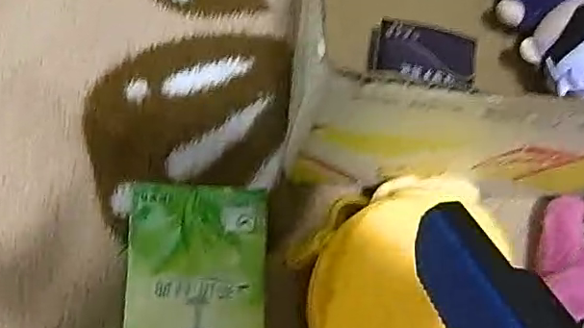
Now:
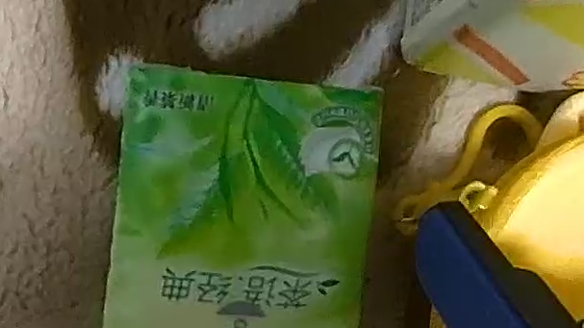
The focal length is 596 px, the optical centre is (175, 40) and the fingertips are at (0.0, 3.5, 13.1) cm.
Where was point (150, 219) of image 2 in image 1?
[147, 255]
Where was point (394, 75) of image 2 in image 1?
[282, 185]
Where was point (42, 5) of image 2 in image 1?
[77, 155]
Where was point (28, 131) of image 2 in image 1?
[71, 227]
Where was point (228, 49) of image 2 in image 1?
[184, 176]
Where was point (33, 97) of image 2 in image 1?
[73, 208]
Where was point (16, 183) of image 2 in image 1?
[66, 256]
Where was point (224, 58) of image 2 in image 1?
[182, 180]
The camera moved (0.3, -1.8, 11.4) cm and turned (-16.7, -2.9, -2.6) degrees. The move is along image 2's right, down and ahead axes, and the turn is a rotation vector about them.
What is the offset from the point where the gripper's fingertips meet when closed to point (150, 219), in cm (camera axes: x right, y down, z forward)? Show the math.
Match in image 1: (147, 255)
Lens distortion: too large to triangulate
Depth: about 10.9 cm
Right of the camera = (x - centre x) * depth / focal length = (150 - 175) * 10.9 / 596 = -0.5 cm
Down from the camera = (y - centre y) * depth / focal length = (219 - 40) * 10.9 / 596 = 3.3 cm
Offset = (right, down, depth) - fingertips = (-0.5, 3.3, 10.9) - (0.0, 3.5, 13.1) = (-0.5, -0.2, -2.2) cm
Would closing now pinch that exact spot? yes
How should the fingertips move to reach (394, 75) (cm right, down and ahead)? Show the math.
Match in image 1: (282, 185)
Lens distortion: small
With the camera's turn undone = (282, 185) rotated by (16.7, 2.9, 2.6) degrees = (307, 14)
Disparity in x = 307 - 394 = -87 px
Pixels from centre = 307 - 175 = 132 px
Depth = (focal length * move right - pixels from centre * move ahead) / disparity = (596 * 0.3 - 132 * 11.4) / (-87) = (178.8 - 1504.8) / (-87) = -1326 / (-87) = 15.2 cm
Right of the camera: about 5.9 cm
Down from the camera: about 0.9 cm
Offset = (right, down, depth) - fingertips = (5.9, 0.9, 15.2) - (0.0, 3.5, 13.1) = (5.9, -2.6, 2.1) cm
Would closing now pinch that exact spot? no
